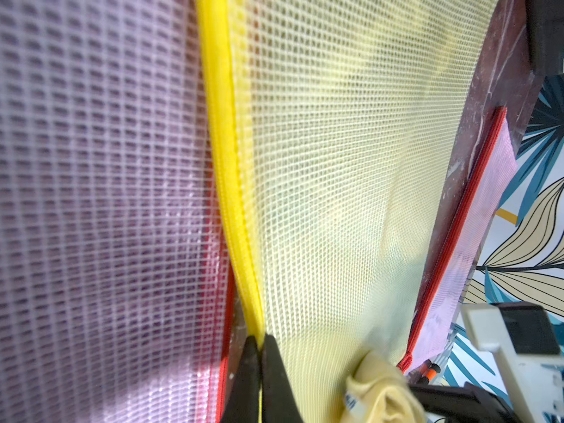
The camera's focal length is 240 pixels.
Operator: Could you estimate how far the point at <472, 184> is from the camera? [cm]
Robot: 29.1 centimetres
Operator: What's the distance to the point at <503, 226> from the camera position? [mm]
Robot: 563 millimetres
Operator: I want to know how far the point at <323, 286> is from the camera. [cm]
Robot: 13.1 centimetres
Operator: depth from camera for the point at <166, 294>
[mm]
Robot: 76 millimetres
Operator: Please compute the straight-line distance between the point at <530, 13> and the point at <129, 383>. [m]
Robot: 0.428 metres
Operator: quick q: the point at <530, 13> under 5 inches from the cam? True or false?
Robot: false
